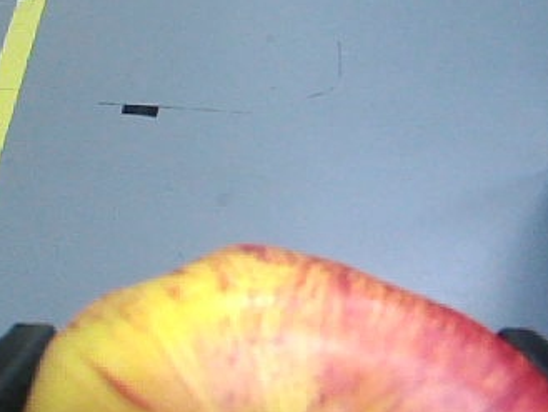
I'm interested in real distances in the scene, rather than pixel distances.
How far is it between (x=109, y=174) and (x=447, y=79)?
2.035 feet

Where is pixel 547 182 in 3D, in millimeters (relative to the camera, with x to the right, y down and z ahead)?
(448, -39, 1350)

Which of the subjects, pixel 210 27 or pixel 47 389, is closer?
pixel 47 389

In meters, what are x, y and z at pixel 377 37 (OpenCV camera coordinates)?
(0.193, -0.316, 1.529)

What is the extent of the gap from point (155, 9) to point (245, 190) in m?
0.461

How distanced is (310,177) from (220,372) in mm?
1280

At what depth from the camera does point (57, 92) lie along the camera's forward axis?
148.5cm

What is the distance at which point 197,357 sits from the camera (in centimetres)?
9.3

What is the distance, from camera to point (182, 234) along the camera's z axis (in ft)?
4.329

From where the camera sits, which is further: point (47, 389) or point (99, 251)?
point (99, 251)

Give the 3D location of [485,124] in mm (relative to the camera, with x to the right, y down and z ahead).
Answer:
(365, -141, 1416)

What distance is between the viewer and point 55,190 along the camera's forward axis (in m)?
1.372

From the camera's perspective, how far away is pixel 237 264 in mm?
104

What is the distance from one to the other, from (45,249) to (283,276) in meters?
1.267

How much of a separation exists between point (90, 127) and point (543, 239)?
0.782m

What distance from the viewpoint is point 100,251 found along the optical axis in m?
1.310

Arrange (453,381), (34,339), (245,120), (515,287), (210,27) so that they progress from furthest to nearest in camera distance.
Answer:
1. (210,27)
2. (245,120)
3. (515,287)
4. (34,339)
5. (453,381)

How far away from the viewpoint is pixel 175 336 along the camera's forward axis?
0.311 ft

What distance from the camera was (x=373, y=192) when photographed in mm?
1351

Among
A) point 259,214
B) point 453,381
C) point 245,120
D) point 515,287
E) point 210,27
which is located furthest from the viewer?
point 210,27

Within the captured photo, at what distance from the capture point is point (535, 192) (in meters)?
1.341

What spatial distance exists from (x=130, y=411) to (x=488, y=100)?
1.421 m

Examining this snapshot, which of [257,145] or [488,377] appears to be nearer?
[488,377]
